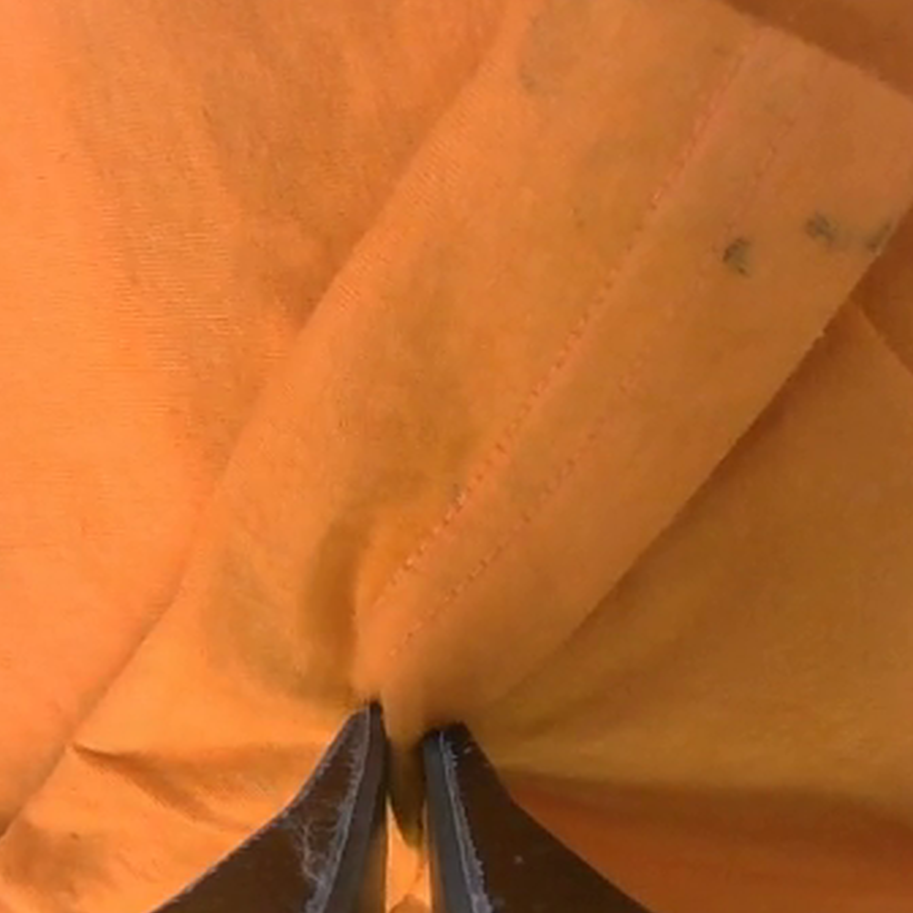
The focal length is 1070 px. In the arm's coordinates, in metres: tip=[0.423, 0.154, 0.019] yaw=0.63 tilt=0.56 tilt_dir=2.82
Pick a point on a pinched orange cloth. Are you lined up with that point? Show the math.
Pinched orange cloth: at (715, 370)
Where the gripper would land: (405, 740)
Gap right in the image ≈ 0.037 m
Gap up in the image ≈ 0.056 m
Image right, in the arm's axes = (cos(yaw), sin(yaw)) = (cos(0.63), sin(0.63)) = (0.808, 0.589)
Image up, in the arm's axes = (-sin(yaw), cos(yaw)) = (-0.589, 0.808)
Move = gap right × image right + gap up × image up = 0.037 × (0.808, 0.589) + 0.056 × (-0.589, 0.808) = (-0.003, 0.067) m
Goal = tip + move = (0.423, 0.154) + (-0.003, 0.067) = (0.420, 0.221) m
Distance to move = √((-0.003)² + 0.067²) = 0.067 m
Lined up (within 0.02 m)? 0.067 ≥ 0.02, so no
